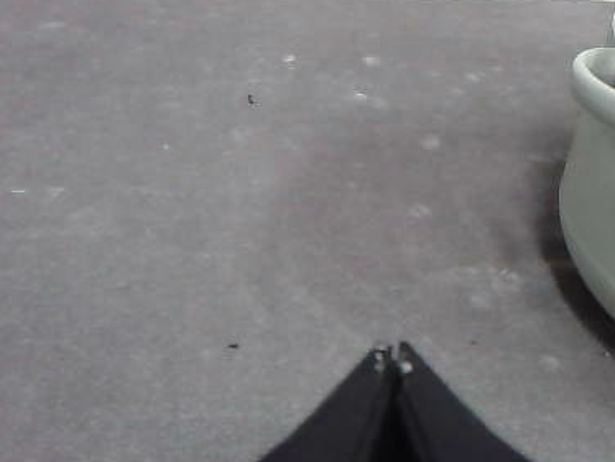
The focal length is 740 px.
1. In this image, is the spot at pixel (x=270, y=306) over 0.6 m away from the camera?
no
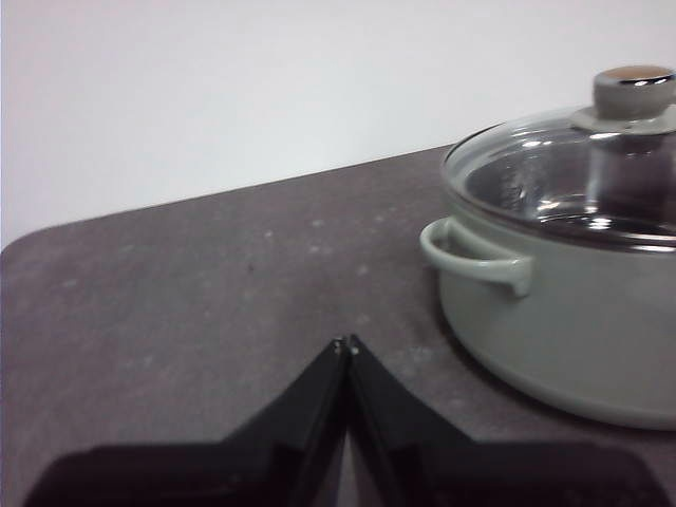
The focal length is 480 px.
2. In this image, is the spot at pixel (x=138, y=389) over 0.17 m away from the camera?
yes
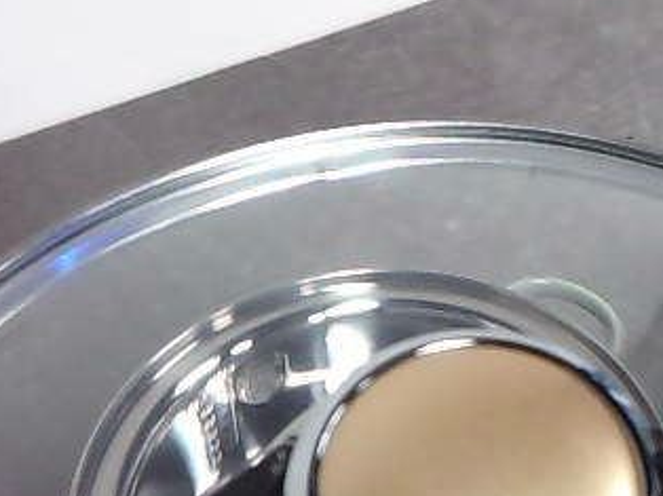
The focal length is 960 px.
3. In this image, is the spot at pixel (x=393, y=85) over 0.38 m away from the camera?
yes
